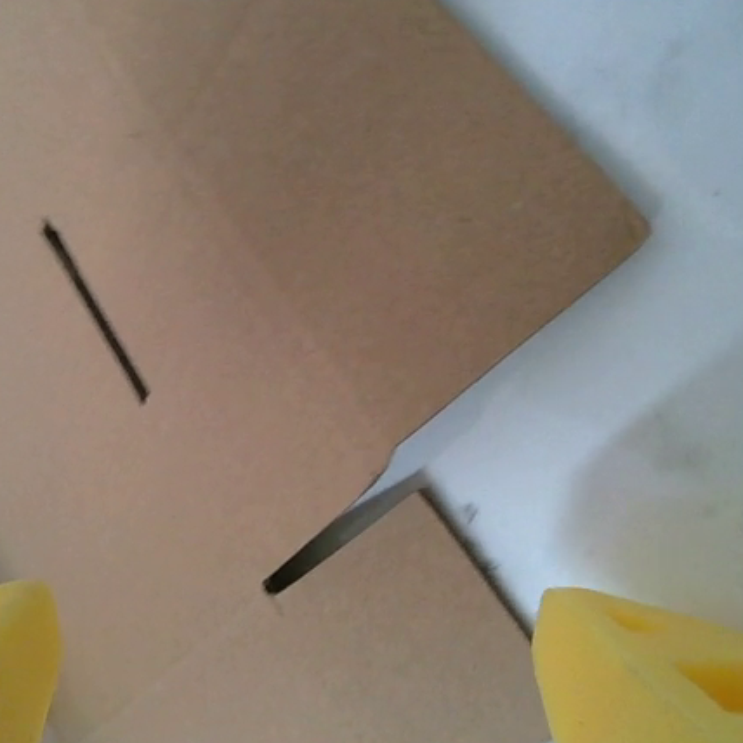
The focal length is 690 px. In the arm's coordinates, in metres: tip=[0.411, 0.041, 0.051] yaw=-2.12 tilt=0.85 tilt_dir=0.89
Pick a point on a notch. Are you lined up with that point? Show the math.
Notch: pixel (308, 561)
Spot straight below the gripper: (460, 519)
Offset right in the picture ≈ -0.038 m
Offset up in the picture ≈ -0.029 m
Picture right, in the arm's axes = (cos(yaw), sin(yaw)) = (cos(-2.12), sin(-2.12)) = (-0.522, -0.853)
Picture up, in the arm's axes = (-sin(yaw), cos(yaw)) = (0.853, -0.522)
Move = offset right · picture right + offset up · picture up = -0.038 · (-0.522, -0.853) + (-0.029) · (0.853, -0.522) = (-0.005, 0.048) m
Target = tip + move = (0.411, 0.041) + (-0.005, 0.048) = (0.406, 0.089) m
Length of the move = √((-0.005)² + 0.048²) = 0.048 m
Lined up (within 0.02 m)? 0.048 ≥ 0.02, so no
